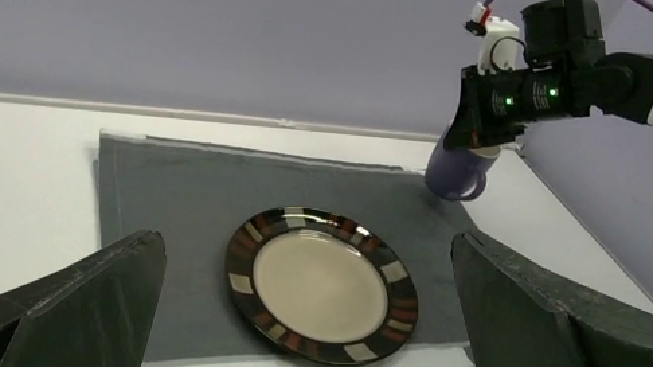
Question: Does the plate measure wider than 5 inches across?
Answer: yes

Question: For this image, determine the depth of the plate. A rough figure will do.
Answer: ~23 inches

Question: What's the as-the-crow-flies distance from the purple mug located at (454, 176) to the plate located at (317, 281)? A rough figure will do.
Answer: ~10 inches

